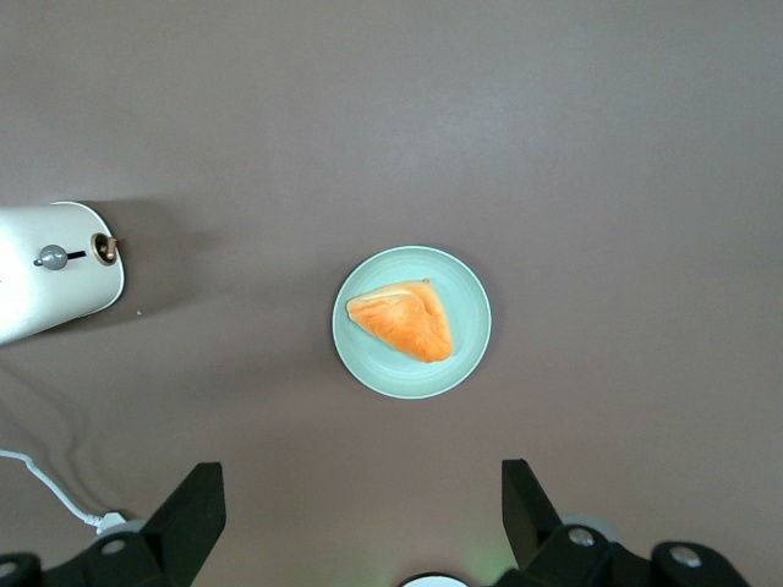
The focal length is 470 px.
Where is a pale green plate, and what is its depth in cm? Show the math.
Pixel: (384, 369)
Opposite edges: (333, 322), (489, 322)
Apparent size = 489 − 333 = 156 px
Physical size ≈ 19.9 cm
Depth = focal length × physical size / apparent size = 470 × 19.9 / 156 = 60.0 cm
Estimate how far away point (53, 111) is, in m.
0.55
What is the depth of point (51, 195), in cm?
57.3
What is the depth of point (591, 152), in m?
0.58
